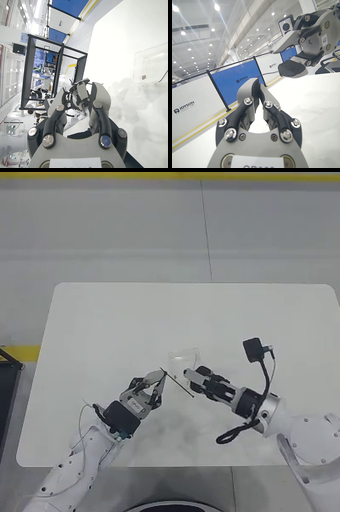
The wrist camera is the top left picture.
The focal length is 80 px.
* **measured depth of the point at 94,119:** 0.08 metres
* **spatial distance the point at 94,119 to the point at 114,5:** 2.08 metres
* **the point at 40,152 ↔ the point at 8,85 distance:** 6.08 metres
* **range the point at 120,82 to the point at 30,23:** 6.38 metres
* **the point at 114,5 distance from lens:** 1.37 metres
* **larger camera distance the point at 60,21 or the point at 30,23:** the point at 30,23
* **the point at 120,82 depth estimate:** 0.31 metres
